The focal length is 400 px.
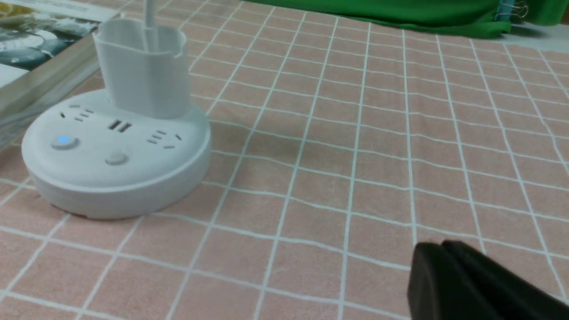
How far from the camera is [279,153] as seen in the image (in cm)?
34.9

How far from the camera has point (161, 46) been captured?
1.014ft

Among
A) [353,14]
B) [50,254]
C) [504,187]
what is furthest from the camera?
[353,14]

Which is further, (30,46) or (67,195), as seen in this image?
(30,46)

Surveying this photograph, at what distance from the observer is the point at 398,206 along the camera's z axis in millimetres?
314

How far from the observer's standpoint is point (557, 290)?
269 mm

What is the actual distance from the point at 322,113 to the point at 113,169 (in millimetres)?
205

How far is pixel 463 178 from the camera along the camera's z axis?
346 mm

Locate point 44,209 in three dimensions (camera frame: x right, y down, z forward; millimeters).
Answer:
(-171, 29, 279)

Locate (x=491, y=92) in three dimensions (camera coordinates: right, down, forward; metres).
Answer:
(0.230, -0.086, 0.468)

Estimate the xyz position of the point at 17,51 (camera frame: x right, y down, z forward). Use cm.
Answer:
(-24.8, -10.5, 36.4)

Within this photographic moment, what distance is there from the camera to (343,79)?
45.6 centimetres

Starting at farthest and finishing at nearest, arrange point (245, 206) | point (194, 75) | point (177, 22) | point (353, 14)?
point (353, 14) → point (177, 22) → point (194, 75) → point (245, 206)

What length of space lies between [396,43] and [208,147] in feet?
1.12

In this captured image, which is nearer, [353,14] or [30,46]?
[30,46]

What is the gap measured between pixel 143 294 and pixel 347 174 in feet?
0.59

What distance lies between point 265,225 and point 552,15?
1.834ft

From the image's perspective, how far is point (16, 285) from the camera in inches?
9.26

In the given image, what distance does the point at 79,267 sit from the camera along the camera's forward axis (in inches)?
9.78

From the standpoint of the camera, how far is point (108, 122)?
1.015 ft

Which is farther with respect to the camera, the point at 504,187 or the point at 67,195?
the point at 504,187

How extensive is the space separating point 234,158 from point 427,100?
0.23m

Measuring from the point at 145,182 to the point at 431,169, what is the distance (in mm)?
233
